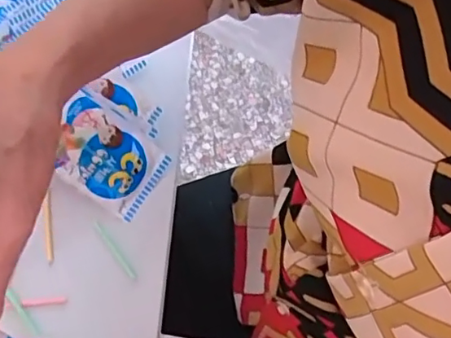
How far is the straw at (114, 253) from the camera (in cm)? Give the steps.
Endpoints: (96, 222), (135, 280)
True size ≈ 5.4 cm
Size in the image = √((135 - 96)² + (280 - 222)²) = 70 px
Focal length ≈ 540 px
Distance = focal length × true size / size in the image = 540 × 5.4 / 70 = 41.7 cm
